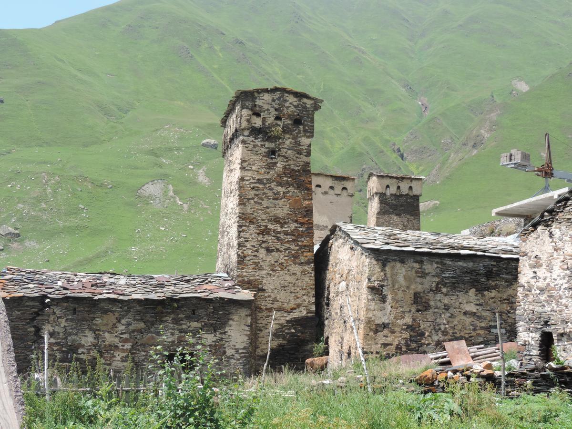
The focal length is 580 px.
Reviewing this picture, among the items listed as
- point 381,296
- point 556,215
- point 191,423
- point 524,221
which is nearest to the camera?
point 191,423

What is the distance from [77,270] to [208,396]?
116 feet

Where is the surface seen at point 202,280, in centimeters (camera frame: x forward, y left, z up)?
(1602, 229, -180)

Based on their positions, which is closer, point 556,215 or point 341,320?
point 556,215

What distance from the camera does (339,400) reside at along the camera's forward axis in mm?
9141

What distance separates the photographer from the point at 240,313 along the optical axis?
14891 millimetres

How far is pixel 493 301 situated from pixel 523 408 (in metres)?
5.79

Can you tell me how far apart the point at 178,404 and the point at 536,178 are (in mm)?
67633

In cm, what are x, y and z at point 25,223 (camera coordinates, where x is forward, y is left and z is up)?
(4947, 2218, -79)

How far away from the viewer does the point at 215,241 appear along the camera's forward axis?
5197cm

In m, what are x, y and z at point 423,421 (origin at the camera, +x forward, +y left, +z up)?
(7.99, -1.89, -2.84)

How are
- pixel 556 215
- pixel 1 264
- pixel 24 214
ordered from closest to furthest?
pixel 556 215 < pixel 1 264 < pixel 24 214

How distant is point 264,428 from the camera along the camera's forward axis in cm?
789

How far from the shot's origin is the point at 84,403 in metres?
9.23

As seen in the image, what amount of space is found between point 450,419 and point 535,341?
9.35 feet

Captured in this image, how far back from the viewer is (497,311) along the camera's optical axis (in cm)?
1371

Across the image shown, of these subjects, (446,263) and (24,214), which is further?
(24,214)

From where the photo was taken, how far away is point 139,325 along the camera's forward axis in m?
14.3

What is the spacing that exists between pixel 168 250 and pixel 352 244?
116 feet

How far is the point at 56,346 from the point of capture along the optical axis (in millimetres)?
13734

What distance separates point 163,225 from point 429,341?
43.0 meters

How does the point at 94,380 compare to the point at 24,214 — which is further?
the point at 24,214

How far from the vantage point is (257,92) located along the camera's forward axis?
56.1 feet
